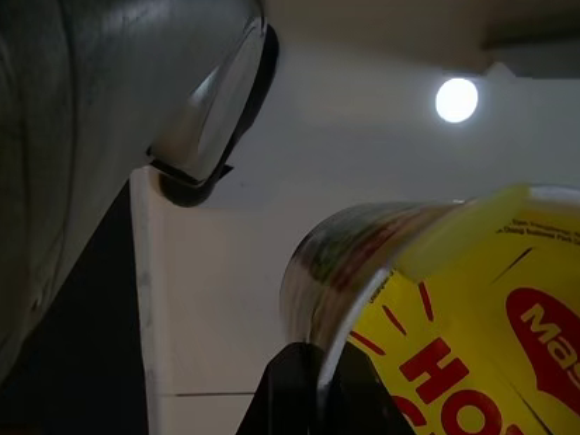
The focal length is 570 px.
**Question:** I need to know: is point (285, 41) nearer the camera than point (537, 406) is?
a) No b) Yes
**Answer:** a)

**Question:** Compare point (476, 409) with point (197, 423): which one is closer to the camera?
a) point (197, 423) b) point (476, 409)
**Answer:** b)

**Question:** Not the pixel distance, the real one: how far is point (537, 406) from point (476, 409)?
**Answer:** 0.014 meters

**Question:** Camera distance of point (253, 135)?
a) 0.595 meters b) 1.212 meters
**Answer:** a)

